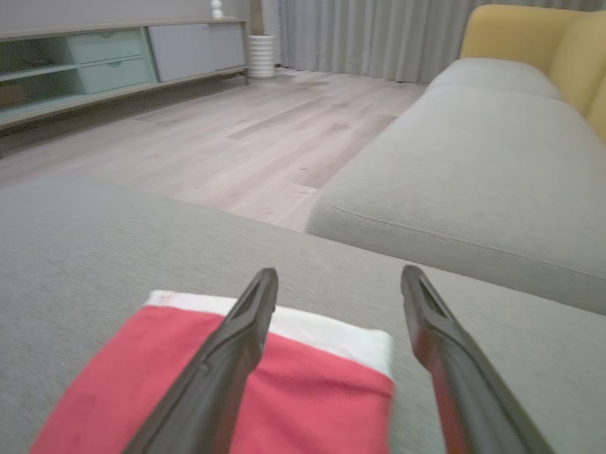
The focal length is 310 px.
When the point at (235, 197) and the point at (499, 70) are compared by camera distance, the farther is the point at (499, 70).
When the point at (12, 77) and the point at (115, 107) are compared by camera distance, the farther is the point at (115, 107).
When the point at (331, 423) and the point at (257, 328) are compared by camera distance, the farther is the point at (331, 423).
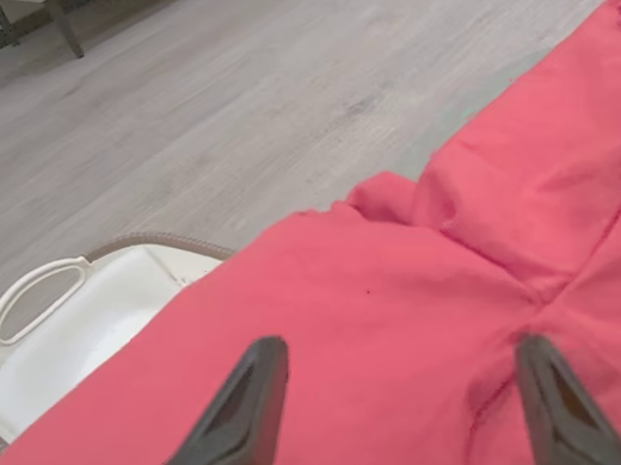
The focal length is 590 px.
When the point at (601, 153) and the point at (45, 255) are compared by camera distance, the farther is the point at (45, 255).
When the point at (299, 64) and the point at (459, 184) are compared by camera distance, the farther is the point at (299, 64).
When the point at (241, 167) and the point at (555, 208) are compared by camera distance, the farther is the point at (241, 167).
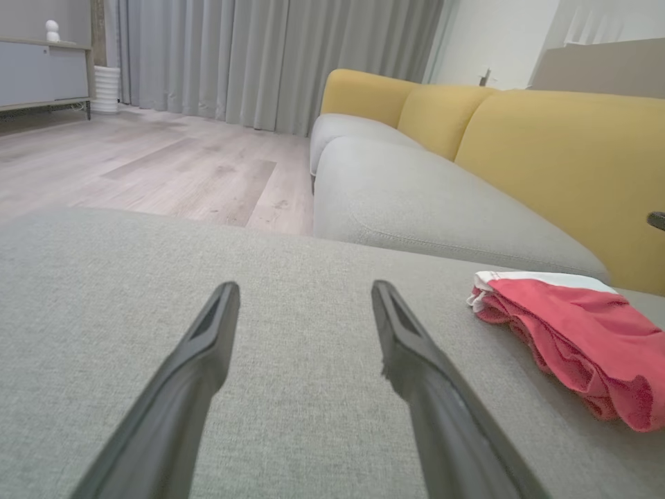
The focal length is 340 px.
When the point at (168, 92) and the point at (357, 420) are compared by camera distance, the farther is the point at (168, 92).
When the point at (545, 453) and the point at (165, 426) are compared by camera distance, the farther is the point at (545, 453).
When the point at (552, 194) and the point at (58, 296) are compared by camera distance, the farther is the point at (552, 194).
